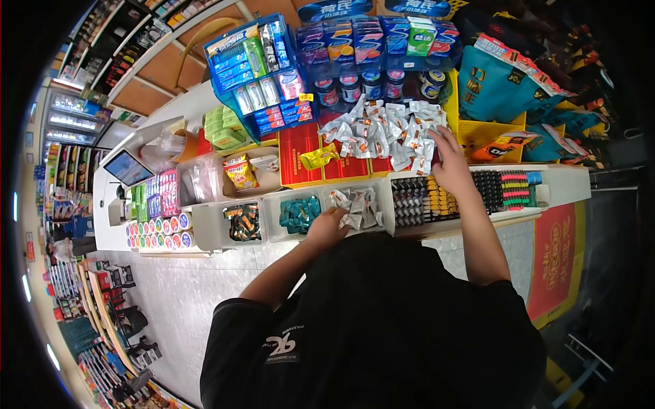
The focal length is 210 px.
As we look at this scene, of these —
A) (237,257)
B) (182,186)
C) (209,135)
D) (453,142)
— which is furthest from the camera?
(237,257)

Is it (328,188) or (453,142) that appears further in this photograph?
(328,188)

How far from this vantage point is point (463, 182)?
35.4cm

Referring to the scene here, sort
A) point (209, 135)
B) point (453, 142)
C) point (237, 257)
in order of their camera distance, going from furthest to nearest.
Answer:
point (237, 257)
point (209, 135)
point (453, 142)

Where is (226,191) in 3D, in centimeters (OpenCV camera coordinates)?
(-32.4, -6.7, 56.2)

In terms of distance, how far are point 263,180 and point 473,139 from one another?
2.131 ft

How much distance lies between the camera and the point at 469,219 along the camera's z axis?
13.31 inches

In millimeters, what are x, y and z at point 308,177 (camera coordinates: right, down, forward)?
(-62, -87, 488)

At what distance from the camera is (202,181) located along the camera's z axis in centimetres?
52.8

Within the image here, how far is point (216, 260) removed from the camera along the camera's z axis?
149.0cm

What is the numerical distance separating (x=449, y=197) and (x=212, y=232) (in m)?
0.737

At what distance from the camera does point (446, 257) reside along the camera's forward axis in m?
1.306

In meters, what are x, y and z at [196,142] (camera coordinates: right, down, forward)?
(-0.419, -0.215, 0.500)

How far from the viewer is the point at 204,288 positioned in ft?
4.900

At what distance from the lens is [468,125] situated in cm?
40.8

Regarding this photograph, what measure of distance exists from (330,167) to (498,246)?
409 millimetres

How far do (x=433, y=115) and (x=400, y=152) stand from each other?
0.127 metres

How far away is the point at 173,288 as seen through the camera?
156.3cm

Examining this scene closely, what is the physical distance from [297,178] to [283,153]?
75 millimetres

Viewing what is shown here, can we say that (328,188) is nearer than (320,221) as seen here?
No

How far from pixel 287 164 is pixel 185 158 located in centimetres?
33.2

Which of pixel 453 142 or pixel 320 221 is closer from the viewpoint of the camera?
pixel 453 142

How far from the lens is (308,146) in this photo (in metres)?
0.489
